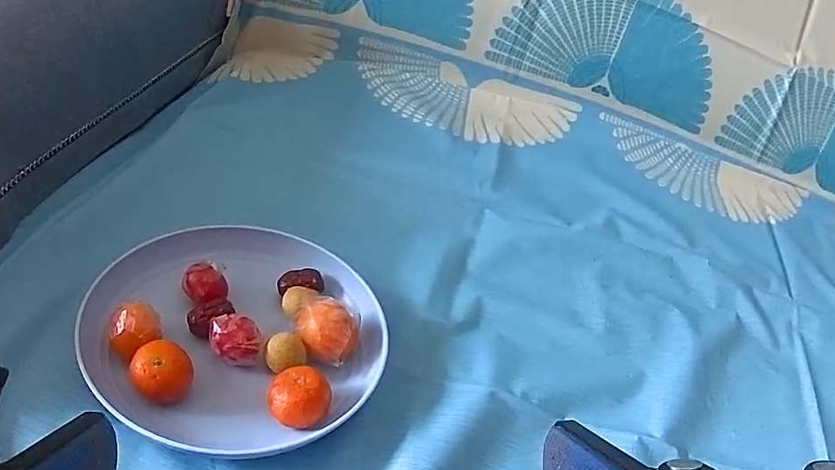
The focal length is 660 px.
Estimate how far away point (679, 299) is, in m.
0.502
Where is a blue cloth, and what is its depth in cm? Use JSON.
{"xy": [545, 283], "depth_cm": 50.8}
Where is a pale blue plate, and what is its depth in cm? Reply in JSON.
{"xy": [221, 418], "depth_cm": 37.9}
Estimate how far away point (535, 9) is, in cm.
69.5
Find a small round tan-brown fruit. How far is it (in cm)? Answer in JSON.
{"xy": [284, 351], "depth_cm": 40.4}
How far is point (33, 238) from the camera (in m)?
0.461
